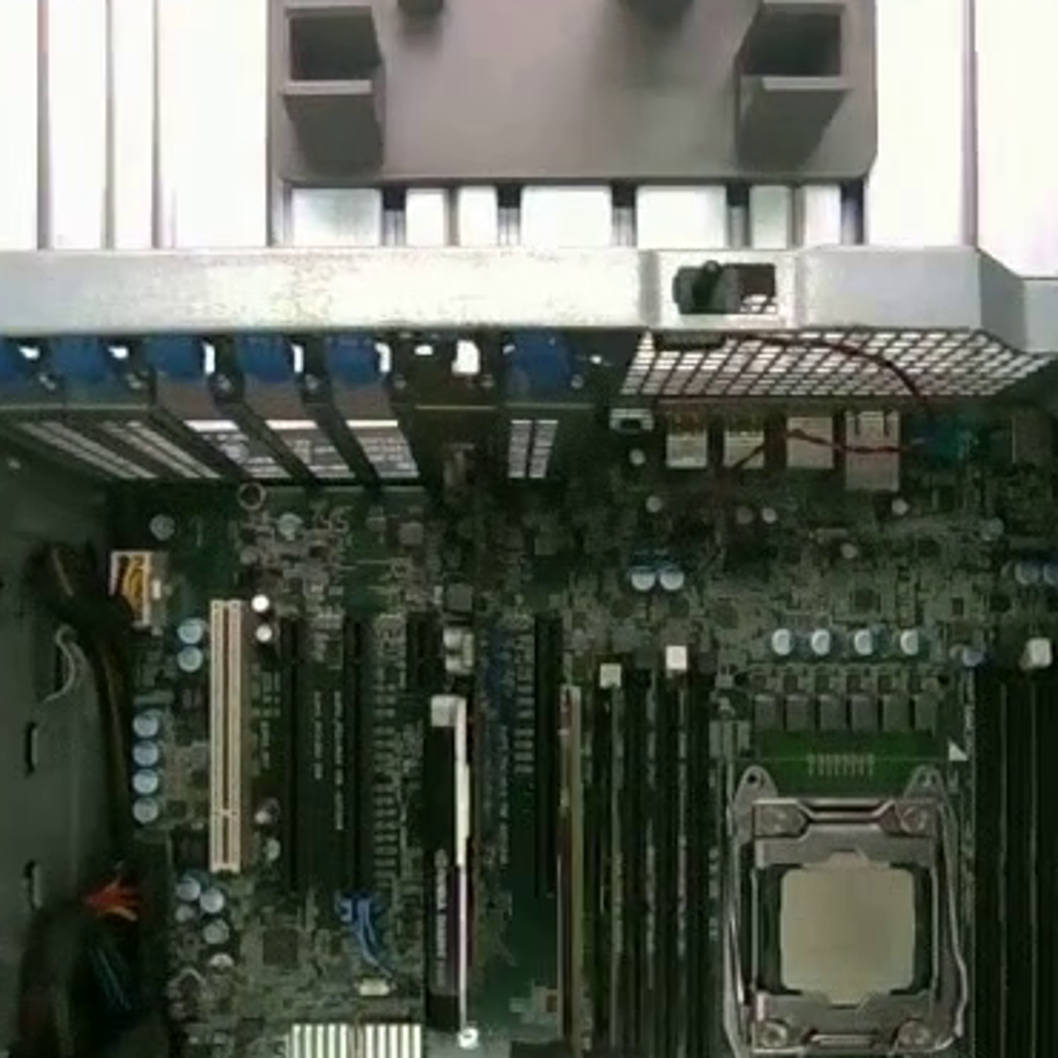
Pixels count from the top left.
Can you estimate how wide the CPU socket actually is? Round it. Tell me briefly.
The breadth of the CPU socket is about 0.08 m.
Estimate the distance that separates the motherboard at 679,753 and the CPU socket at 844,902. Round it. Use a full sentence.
A straight line from the motherboard at 679,753 to the CPU socket at 844,902 would be 0.07 m long.
